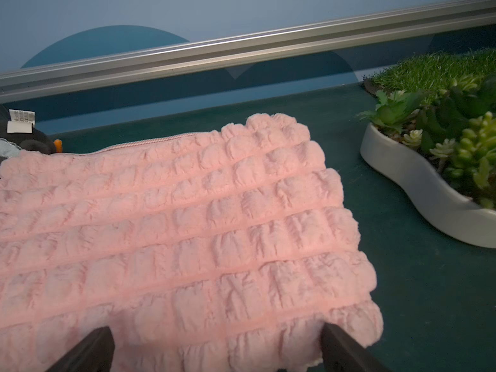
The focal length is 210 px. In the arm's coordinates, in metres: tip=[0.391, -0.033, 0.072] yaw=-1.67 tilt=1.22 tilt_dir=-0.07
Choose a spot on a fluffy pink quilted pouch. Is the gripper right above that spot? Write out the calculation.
Fluffy pink quilted pouch: pixel (188, 241)
Where the gripper would land: (217, 327)
Error right in the image ≈ -0.016 m
Error up in the image ≈ 0.042 m
Image right, in the arm's axes = (cos(yaw), sin(yaw)) = (cos(-1.67), sin(-1.67)) = (-0.099, -0.995)
Image up, in the arm's axes = (-sin(yaw), cos(yaw)) = (0.995, -0.099)
Move = error right × image right + error up × image up = -0.016 × (-0.099, -0.995) + 0.042 × (0.995, -0.099) = (0.043, 0.012) m
Target = tip + move = (0.391, -0.033) + (0.043, 0.012) = (0.434, -0.021) m
Distance to move = √(0.043² + 0.012²) = 0.045 m
Lined up (within 0.02 m)? 0.045 ≥ 0.02, so no
